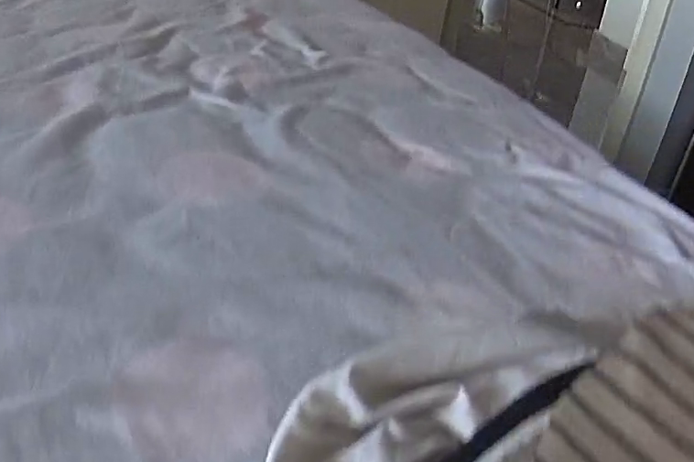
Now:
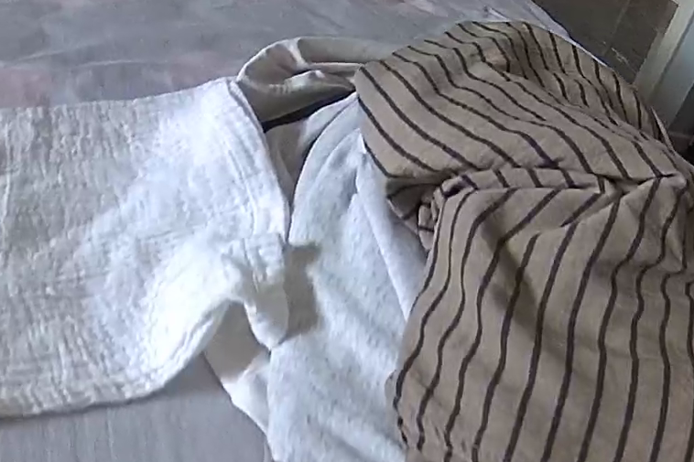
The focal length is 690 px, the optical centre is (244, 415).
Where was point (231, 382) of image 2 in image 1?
out of view
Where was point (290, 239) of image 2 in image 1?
out of view
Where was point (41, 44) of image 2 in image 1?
out of view
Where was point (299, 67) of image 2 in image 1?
[356, 419]
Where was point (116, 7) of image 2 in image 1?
[14, 265]
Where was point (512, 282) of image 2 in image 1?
out of view
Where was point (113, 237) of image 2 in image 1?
out of view
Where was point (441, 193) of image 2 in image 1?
out of view
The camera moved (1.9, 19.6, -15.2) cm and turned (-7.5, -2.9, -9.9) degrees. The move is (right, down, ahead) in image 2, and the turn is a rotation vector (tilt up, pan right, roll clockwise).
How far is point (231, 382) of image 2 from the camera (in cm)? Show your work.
In image 1: out of view, so can't triangulate
Estimated depth ~ 30.8 cm
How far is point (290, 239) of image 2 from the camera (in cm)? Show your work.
In image 1: out of view, so can't triangulate
Estimated depth ~ 30.9 cm
